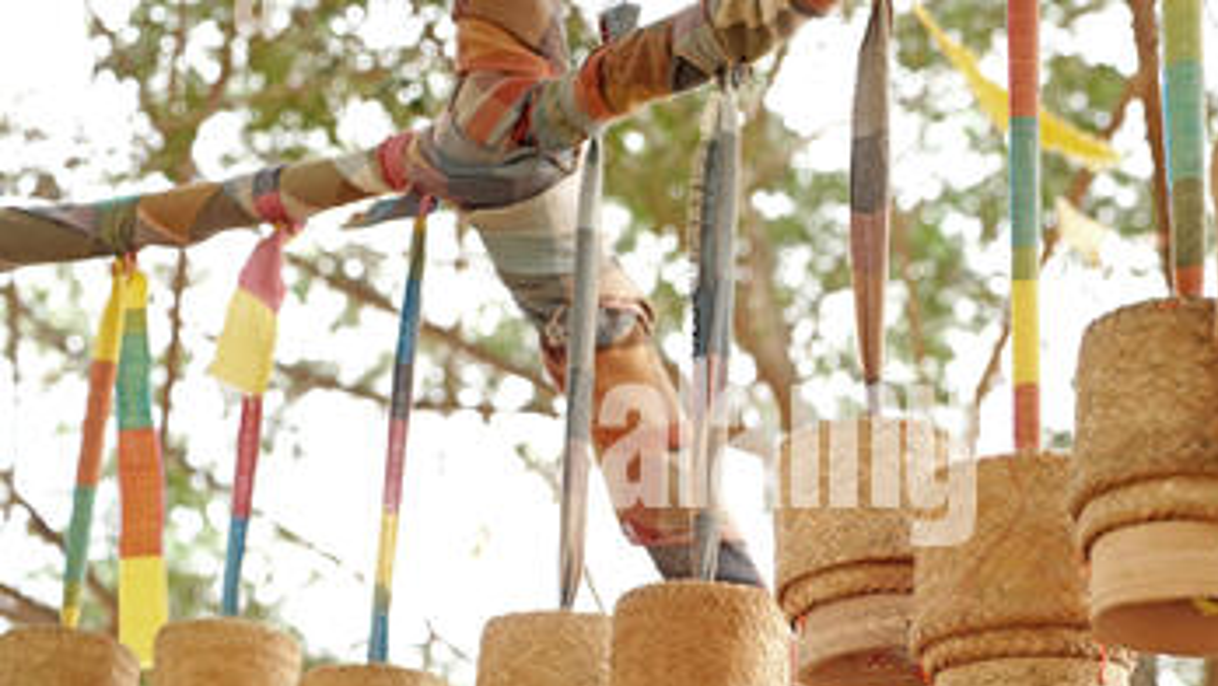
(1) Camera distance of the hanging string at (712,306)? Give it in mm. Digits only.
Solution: 1854
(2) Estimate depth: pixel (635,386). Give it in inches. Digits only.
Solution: 87.5
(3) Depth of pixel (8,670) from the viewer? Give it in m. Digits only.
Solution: 2.169
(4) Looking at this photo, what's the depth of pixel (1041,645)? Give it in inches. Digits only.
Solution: 65.9
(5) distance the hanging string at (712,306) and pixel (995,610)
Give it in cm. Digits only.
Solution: 28.5
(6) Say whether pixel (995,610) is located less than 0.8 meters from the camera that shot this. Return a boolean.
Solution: False
